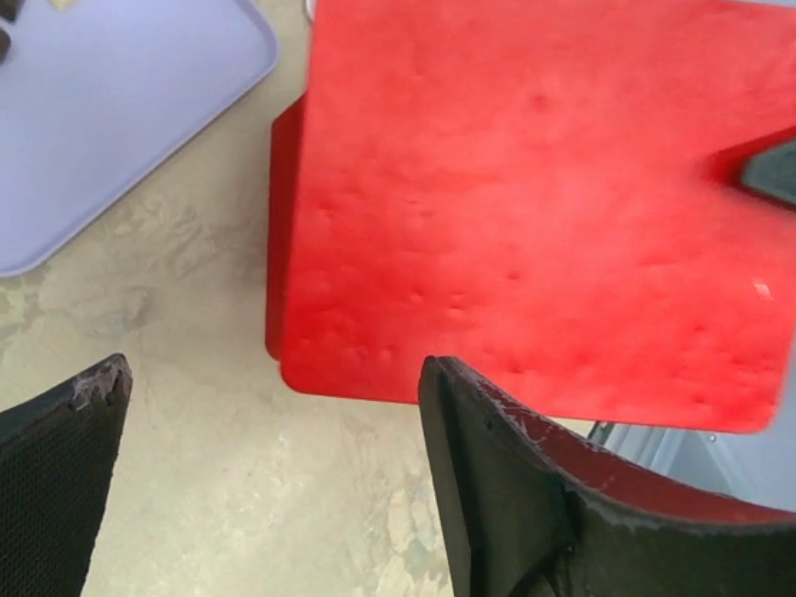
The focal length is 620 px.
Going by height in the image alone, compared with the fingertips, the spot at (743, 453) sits lower.
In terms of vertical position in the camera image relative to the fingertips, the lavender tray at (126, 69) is further up.
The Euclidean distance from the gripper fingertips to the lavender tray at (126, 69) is 34.6 cm.
